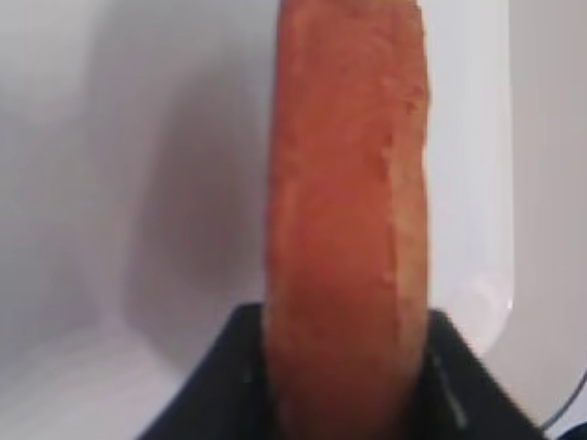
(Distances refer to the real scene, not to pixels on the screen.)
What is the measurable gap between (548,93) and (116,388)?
12.7 cm

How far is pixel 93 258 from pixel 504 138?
0.12 m

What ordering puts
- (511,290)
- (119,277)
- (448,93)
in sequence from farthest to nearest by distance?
1. (511,290)
2. (448,93)
3. (119,277)

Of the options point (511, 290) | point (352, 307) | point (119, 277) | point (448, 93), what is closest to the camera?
point (352, 307)

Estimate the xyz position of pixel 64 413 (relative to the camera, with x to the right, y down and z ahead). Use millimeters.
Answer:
(-43, 36, 177)

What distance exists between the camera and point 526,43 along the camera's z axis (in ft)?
0.74

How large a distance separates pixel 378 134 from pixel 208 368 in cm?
3.2

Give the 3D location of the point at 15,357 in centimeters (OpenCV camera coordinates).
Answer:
(-4.9, 2.4, 16.8)

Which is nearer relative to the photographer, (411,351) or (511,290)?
(411,351)

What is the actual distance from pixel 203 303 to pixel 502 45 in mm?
100

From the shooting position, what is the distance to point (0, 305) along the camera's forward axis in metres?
0.16

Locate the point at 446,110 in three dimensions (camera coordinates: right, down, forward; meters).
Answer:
(0.037, -0.027, 0.219)

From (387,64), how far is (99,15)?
0.275 feet

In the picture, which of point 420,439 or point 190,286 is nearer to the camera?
point 420,439

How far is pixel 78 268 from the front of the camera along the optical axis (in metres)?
0.17

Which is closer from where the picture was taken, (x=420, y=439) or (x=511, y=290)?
(x=420, y=439)

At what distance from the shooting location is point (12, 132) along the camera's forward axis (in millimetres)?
156

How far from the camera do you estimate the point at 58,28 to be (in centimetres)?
15.5

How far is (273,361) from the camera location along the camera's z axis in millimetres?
93

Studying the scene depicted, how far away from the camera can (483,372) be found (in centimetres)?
9.8

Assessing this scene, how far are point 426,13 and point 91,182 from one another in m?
0.09

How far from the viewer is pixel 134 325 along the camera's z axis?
18.1cm

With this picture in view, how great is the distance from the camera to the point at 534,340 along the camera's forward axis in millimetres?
253
